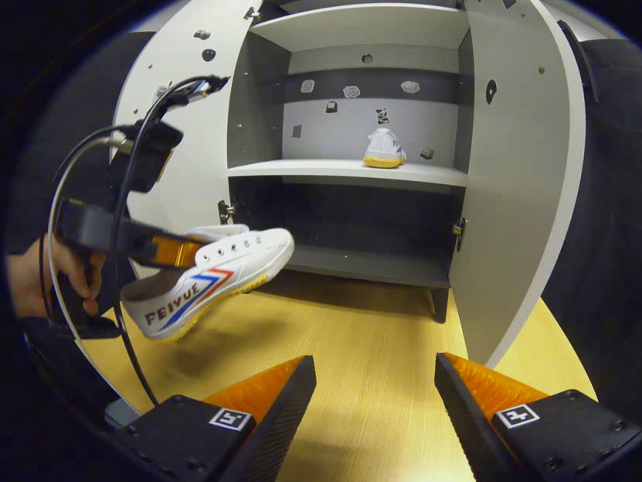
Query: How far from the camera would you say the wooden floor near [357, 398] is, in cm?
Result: 30.1 cm
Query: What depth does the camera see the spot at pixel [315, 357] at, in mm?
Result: 390 mm
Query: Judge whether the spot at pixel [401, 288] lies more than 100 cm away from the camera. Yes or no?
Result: No
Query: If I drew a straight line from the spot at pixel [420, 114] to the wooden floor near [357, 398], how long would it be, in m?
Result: 0.714 m
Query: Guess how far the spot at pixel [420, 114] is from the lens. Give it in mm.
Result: 523 mm
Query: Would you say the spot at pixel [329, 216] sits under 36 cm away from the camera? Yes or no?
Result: No
